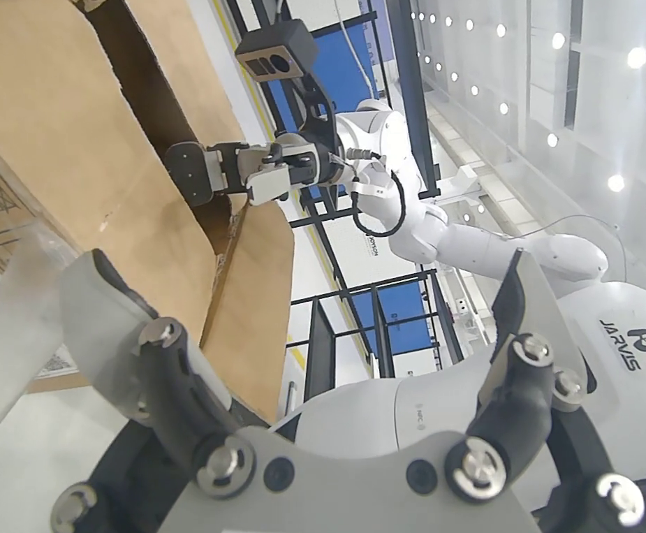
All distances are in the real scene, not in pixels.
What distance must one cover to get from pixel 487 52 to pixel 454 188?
2525 millimetres

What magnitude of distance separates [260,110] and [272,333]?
3087mm

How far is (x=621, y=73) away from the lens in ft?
12.06

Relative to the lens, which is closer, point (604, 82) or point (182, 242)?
point (182, 242)

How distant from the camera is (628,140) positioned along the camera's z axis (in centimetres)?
399.9

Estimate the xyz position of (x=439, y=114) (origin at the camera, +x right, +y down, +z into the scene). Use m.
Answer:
(2.277, -2.978, 6.153)

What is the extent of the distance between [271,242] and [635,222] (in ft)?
20.63

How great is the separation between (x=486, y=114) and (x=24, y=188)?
24.338ft

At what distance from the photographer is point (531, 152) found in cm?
563.8

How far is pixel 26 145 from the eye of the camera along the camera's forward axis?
156mm

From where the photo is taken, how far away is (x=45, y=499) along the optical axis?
0.882 ft

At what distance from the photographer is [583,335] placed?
38.6cm

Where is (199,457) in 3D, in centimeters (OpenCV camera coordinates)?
(-2.3, 3.6, 6.7)

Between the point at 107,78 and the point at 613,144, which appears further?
the point at 613,144

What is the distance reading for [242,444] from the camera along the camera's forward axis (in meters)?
0.06

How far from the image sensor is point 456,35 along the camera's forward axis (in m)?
5.39

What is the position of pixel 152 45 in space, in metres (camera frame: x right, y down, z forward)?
(-0.142, -0.181, 0.266)

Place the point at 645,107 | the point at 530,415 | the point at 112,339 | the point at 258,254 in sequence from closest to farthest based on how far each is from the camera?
the point at 530,415 < the point at 112,339 < the point at 258,254 < the point at 645,107

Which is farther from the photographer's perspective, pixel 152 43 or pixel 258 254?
pixel 258 254

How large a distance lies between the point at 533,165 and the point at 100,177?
7006mm

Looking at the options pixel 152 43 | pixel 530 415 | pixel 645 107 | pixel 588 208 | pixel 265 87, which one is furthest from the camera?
pixel 588 208

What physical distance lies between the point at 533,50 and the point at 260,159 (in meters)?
6.46

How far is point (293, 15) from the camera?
97.74 inches
